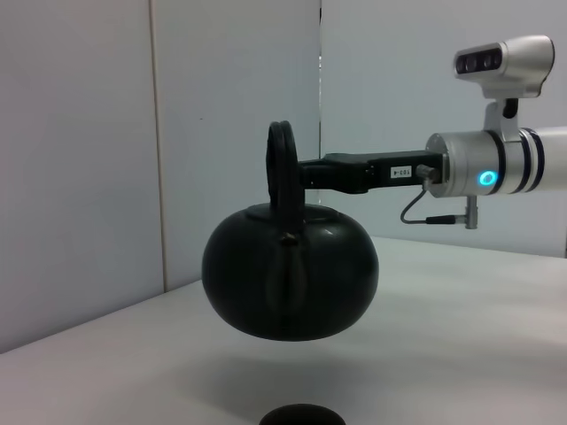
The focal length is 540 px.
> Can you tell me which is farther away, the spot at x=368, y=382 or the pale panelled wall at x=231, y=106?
pale panelled wall at x=231, y=106
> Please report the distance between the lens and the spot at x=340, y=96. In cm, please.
92.9
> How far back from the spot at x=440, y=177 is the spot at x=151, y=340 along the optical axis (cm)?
8.2
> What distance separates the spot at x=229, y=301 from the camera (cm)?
35.3
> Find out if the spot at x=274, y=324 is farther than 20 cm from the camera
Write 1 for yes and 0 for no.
1
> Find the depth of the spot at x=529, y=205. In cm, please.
81.3
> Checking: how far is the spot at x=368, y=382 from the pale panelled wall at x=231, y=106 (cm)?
44.1
